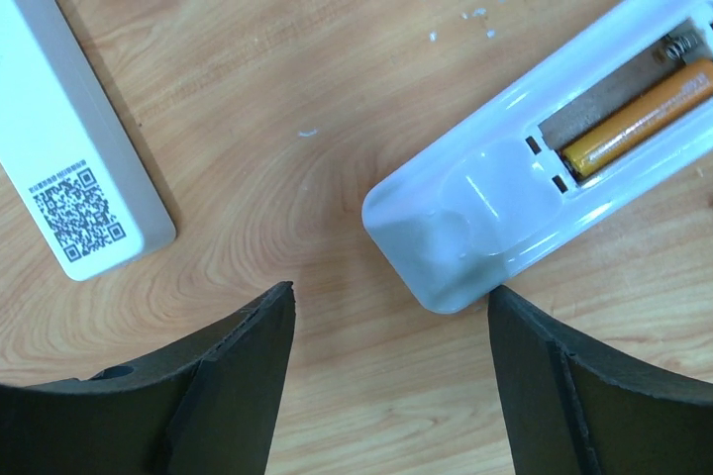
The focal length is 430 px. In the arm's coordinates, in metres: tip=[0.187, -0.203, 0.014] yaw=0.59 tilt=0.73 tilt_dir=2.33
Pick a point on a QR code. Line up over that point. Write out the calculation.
QR code: pixel (73, 205)
Where the gripper would land: (393, 286)
Offset right in the picture ≈ -0.106 m
Offset up in the picture ≈ 0.029 m
Picture right, in the arm's axes = (cos(yaw), sin(yaw)) = (cos(0.59), sin(0.59)) = (0.831, 0.556)
Picture up, in the arm's axes = (-sin(yaw), cos(yaw)) = (-0.556, 0.831)
Move = offset right × picture right + offset up × picture up = -0.106 × (0.831, 0.556) + 0.029 × (-0.556, 0.831) = (-0.104, -0.035) m
Target = tip + move = (0.187, -0.203) + (-0.104, -0.035) = (0.083, -0.238) m
Distance to move = √((-0.104)² + (-0.035)²) = 0.110 m
Lined up to begin with (within 0.02 m)? 0.110 ≥ 0.02, so no
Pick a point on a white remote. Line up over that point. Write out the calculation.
White remote: pixel (39, 104)
Where the gripper would land: (393, 286)
Offset right in the picture ≈ -0.113 m
Offset up in the picture ≈ 0.061 m
Picture right, in the arm's axes = (cos(yaw), sin(yaw)) = (cos(0.59), sin(0.59)) = (0.831, 0.556)
Picture up, in the arm's axes = (-sin(yaw), cos(yaw)) = (-0.556, 0.831)
Move = offset right × picture right + offset up × picture up = -0.113 × (0.831, 0.556) + 0.061 × (-0.556, 0.831) = (-0.128, -0.012) m
Target = tip + move = (0.187, -0.203) + (-0.128, -0.012) = (0.059, -0.215) m
Distance to move = √((-0.128)² + (-0.012)²) = 0.129 m
Lined up to begin with (within 0.02 m)? 0.129 ≥ 0.02, so no
